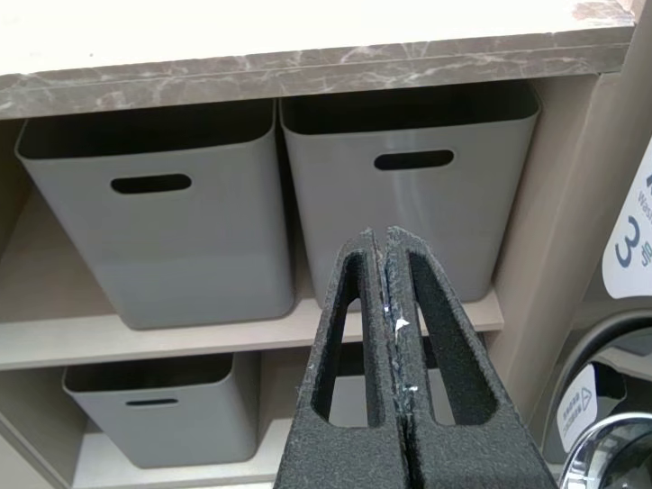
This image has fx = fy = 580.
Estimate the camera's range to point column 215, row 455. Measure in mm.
1023 millimeters or so.
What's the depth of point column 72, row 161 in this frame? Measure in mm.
Roughly 551 millimeters.
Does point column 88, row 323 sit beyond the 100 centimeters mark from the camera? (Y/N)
N
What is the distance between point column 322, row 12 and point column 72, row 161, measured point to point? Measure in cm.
Somewhere around 27.3 centimeters.
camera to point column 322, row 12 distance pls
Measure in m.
The camera is 0.456 meters from point column 322, row 12.
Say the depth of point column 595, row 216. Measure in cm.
Around 54.2 centimeters.
